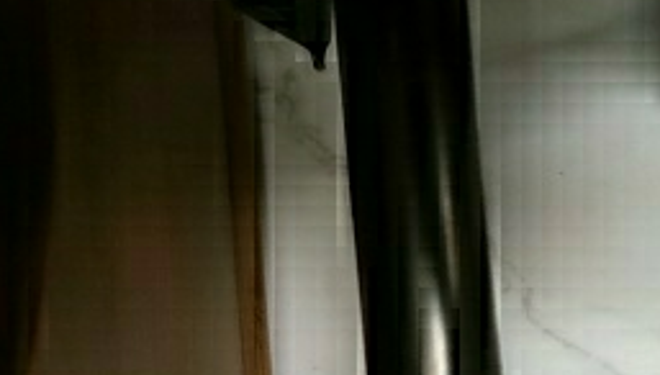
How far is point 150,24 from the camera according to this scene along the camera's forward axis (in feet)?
0.510

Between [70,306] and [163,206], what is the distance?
0.039m

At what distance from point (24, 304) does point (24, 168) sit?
0.059ft

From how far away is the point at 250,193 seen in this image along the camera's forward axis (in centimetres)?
20.6

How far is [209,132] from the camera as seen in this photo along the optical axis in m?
0.181

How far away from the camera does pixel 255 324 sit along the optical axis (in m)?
0.202

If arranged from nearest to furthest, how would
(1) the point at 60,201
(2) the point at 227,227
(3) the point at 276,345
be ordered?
1. (1) the point at 60,201
2. (2) the point at 227,227
3. (3) the point at 276,345

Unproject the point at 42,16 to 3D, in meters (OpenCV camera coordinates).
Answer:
(-0.041, -0.024, 0.116)

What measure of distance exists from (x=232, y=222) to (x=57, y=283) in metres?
0.080

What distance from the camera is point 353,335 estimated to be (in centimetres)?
20.6

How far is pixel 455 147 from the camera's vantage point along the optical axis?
0.123 m

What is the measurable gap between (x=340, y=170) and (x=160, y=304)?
0.076 meters

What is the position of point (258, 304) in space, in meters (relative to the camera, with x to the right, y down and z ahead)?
(-0.019, 0.030, 0.204)

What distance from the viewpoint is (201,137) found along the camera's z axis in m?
0.176

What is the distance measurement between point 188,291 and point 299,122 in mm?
68

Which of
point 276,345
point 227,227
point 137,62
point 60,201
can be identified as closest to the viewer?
point 60,201

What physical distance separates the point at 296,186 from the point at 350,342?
44mm

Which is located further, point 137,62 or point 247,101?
point 247,101

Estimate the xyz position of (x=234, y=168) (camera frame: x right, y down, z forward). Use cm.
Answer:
(-2.3, -0.5, 19.6)

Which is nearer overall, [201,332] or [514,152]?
[201,332]

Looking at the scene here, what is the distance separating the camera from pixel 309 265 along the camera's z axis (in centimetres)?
20.9

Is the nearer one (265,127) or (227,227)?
(227,227)

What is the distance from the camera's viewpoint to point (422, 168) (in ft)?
0.398
